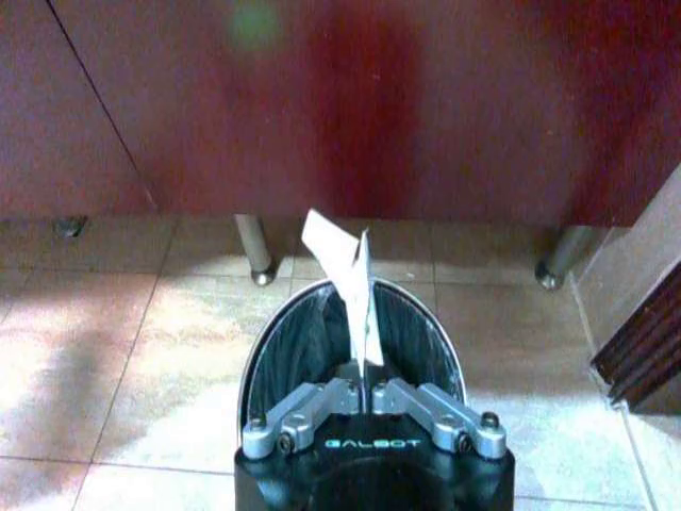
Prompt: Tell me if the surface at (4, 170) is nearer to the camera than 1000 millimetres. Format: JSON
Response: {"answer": true}

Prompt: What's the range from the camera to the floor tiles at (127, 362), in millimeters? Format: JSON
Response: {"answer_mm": 661}

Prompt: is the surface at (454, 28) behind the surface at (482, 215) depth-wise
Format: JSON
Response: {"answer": false}

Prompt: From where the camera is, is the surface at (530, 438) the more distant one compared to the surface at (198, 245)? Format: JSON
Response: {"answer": false}

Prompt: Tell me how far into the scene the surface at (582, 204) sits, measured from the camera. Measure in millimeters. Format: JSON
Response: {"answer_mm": 496}

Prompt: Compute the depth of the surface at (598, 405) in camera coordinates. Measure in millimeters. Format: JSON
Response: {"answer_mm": 561}

